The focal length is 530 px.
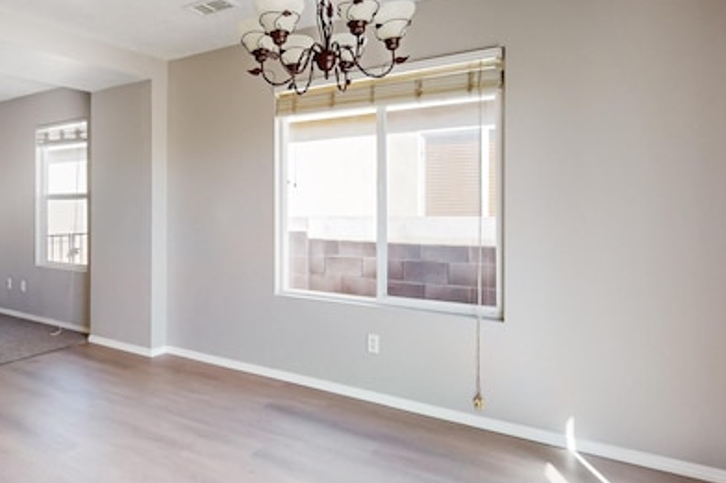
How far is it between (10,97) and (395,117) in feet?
15.1

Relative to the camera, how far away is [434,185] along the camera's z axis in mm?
3538

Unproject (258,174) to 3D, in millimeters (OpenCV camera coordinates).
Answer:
(-823, -521, 4038)

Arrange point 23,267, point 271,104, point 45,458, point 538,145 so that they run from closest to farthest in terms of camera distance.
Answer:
point 45,458 → point 538,145 → point 271,104 → point 23,267

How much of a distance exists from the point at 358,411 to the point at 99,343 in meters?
2.70

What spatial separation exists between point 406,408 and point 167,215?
2.52 metres

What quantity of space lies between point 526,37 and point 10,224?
562 cm

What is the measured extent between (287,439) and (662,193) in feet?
7.59

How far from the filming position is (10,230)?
5.57 metres

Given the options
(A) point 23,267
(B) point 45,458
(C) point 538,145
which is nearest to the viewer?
(B) point 45,458

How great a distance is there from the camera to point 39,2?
3.02 m

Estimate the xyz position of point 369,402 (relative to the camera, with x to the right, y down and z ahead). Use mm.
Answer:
(15, 1060, 3676)

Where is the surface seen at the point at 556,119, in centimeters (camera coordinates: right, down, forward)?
(102, -68, 310)

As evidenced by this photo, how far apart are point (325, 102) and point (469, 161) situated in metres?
1.10

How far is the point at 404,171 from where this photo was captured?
3631mm

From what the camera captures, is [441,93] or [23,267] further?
[23,267]

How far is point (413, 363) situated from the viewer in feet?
11.6

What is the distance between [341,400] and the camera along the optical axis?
3681 millimetres

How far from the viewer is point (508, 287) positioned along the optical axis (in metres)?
3.27

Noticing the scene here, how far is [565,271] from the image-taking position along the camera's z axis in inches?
123

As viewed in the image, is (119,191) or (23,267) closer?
(119,191)

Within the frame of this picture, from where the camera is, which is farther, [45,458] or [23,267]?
[23,267]

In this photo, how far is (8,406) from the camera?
3192 millimetres
